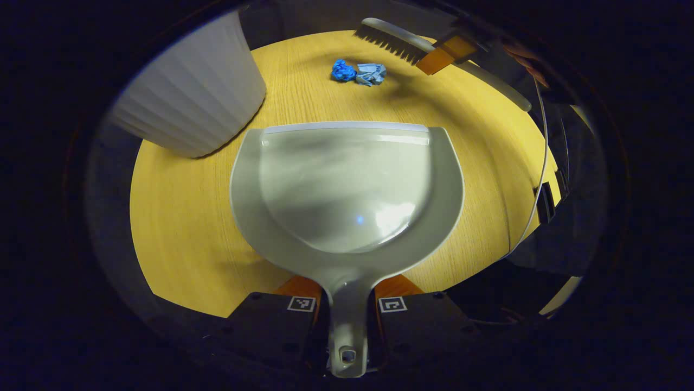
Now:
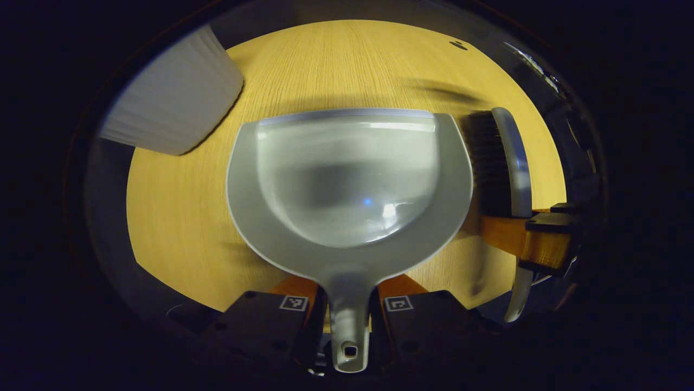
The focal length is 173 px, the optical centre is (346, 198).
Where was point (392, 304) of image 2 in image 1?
on the gripper
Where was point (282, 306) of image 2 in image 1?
on the gripper
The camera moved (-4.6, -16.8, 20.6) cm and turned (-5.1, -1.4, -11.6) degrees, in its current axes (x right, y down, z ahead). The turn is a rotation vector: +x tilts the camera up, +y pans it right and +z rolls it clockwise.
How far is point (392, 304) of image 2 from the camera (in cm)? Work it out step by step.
Same point in image 1: it moves with the camera, so can't triangulate
Depth: about 6.7 cm
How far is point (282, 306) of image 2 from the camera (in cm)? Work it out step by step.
Same point in image 1: it moves with the camera, so can't triangulate
Depth: about 6.3 cm
